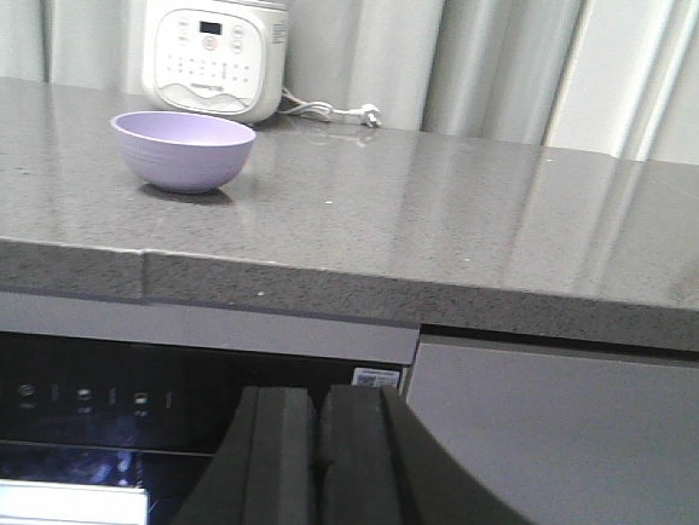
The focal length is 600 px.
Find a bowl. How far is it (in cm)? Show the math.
Location: (182, 151)
Endpoints: (120, 152), (248, 152)
Apparent size = 248 - 120 = 128 px
Real size: about 11.6 cm
Depth = focal length * real size / apparent size = 600 * 11.6 / 128 = 54.4 cm
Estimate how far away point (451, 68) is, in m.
1.043
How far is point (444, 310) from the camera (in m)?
0.484
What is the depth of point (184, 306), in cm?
48.0
